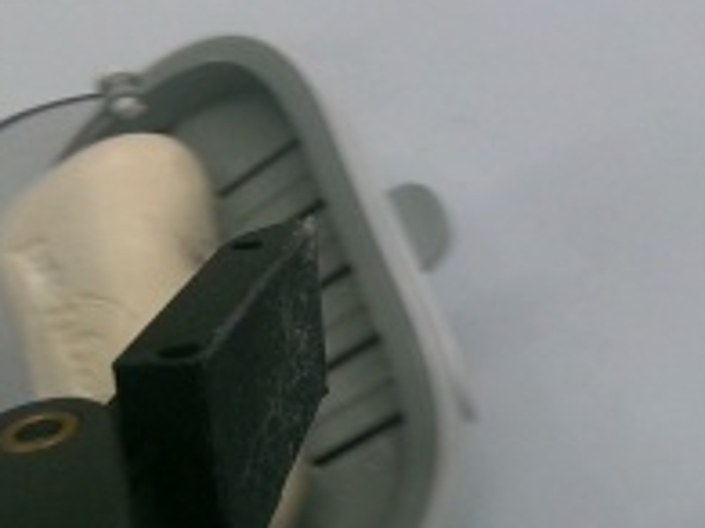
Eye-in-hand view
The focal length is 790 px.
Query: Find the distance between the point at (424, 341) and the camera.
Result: ~6.0 in
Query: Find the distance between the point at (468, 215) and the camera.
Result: ~8.6 in
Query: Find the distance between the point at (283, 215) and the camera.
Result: ~7.2 in
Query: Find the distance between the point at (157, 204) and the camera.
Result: ~6.6 in
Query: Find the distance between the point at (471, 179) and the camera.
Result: ~8.8 in
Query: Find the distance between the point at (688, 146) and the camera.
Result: ~8.8 in
